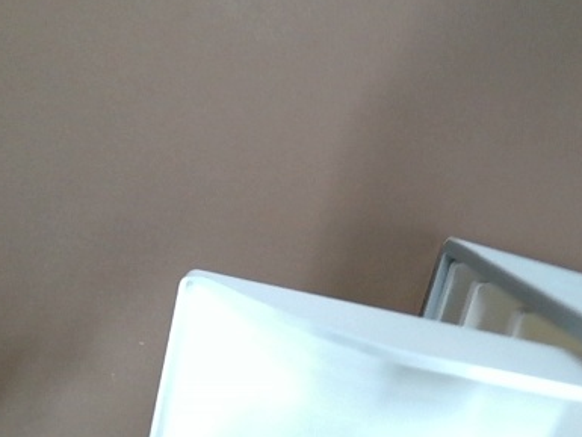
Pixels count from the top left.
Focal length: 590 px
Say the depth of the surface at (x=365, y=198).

approx. 0.458 m

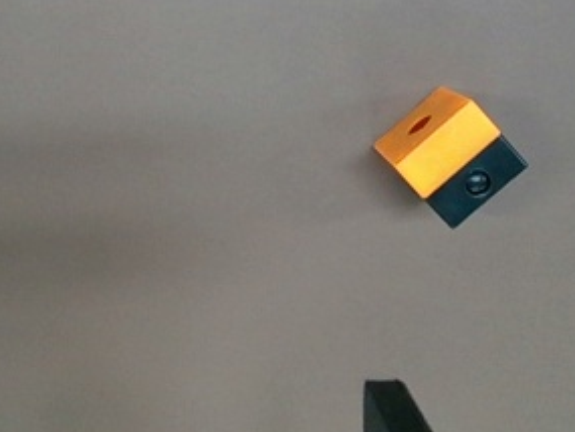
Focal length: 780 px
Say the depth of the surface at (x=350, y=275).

approx. 0.675 m

